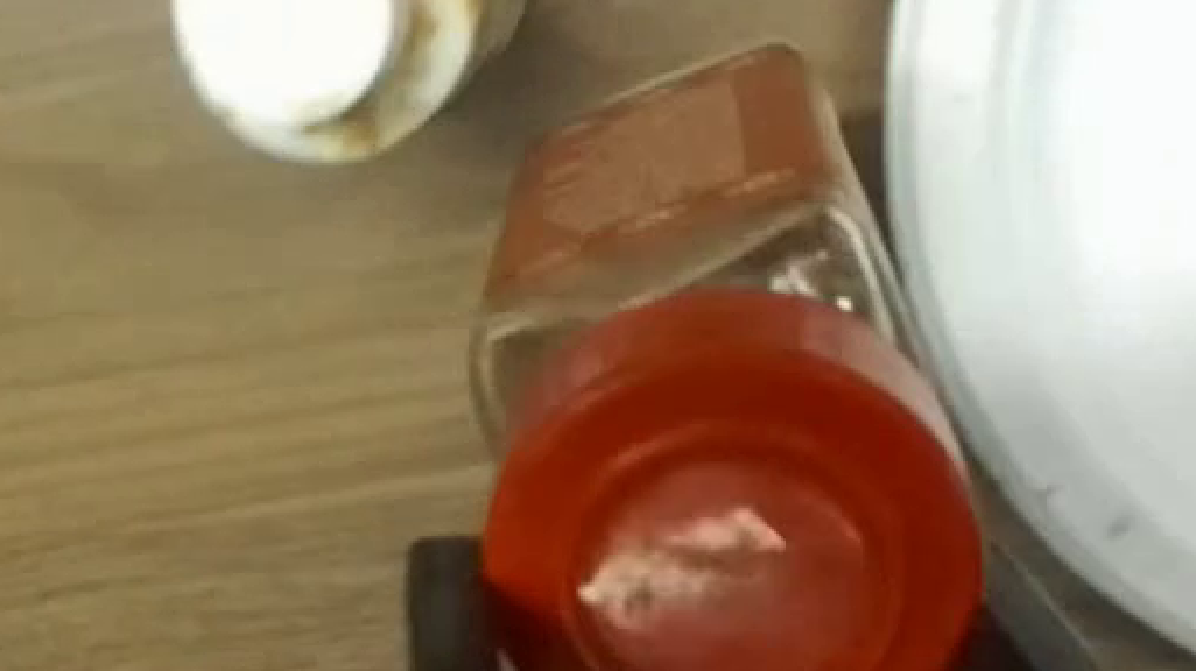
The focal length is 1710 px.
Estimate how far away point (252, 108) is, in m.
0.212
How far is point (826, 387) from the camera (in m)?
0.138
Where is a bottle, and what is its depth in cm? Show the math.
Position in the image: (730, 506)
Edges: (490, 505), (910, 365)
Apparent size = sqrt((910 - 490)^2 + (505 - 365)^2) = 443 px
True size ≈ 3.8 cm
Depth = focal length * true size / apparent size = 1710 * 3.8 / 443 = 14.7 cm
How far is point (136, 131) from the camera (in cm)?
31.6
